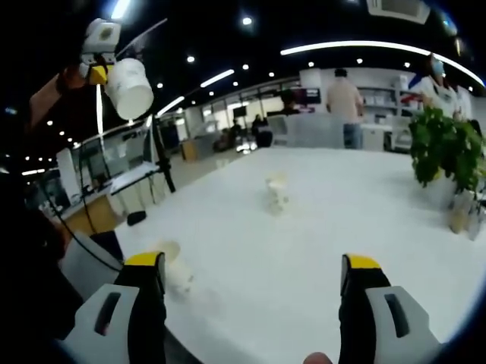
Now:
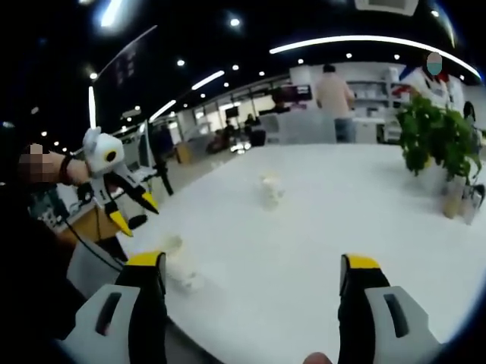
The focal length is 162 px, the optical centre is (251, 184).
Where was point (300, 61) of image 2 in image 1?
[310, 63]
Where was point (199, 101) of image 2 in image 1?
[207, 99]
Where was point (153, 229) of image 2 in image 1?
[152, 227]
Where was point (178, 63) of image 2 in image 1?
[188, 59]
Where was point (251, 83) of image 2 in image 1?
[261, 84]
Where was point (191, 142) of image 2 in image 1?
[197, 140]
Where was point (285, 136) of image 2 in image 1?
[292, 139]
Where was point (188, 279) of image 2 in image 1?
[186, 283]
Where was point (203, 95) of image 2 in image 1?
[211, 93]
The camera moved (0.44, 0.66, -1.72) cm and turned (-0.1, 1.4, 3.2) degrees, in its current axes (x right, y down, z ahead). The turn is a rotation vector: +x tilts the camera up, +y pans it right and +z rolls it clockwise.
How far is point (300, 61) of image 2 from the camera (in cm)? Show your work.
Match in image 1: (310, 63)
Lens distortion: too large to triangulate
Estimated depth ≈ 362.8 cm
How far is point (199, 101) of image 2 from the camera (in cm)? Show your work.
Match in image 1: (207, 99)
Lens distortion: too large to triangulate
Estimated depth ≈ 526.3 cm
